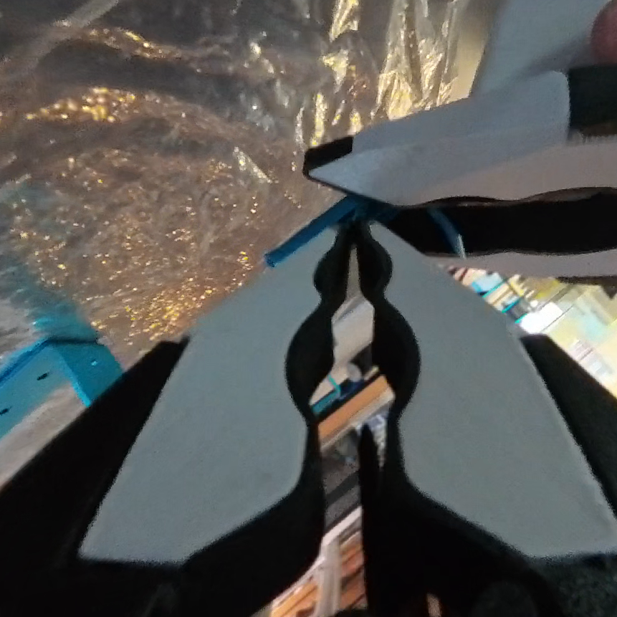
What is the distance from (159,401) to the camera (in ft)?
0.28

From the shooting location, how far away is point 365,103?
172 mm

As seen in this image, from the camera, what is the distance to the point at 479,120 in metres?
0.12

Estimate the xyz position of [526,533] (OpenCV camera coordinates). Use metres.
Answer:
(0.025, 0.025, 0.065)

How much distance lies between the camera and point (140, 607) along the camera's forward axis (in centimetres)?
6.2

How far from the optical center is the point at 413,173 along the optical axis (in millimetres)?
127

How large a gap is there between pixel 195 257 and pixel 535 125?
0.12 metres

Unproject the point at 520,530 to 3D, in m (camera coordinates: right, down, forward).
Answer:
(0.025, 0.025, 0.065)

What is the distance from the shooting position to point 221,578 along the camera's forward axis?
68 millimetres

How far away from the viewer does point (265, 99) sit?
0.14 m

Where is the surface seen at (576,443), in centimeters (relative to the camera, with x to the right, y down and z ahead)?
(3.6, 1.8, 7.4)

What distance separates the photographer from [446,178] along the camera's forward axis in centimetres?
12.4

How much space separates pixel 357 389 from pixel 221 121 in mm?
1157

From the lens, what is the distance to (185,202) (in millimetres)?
157
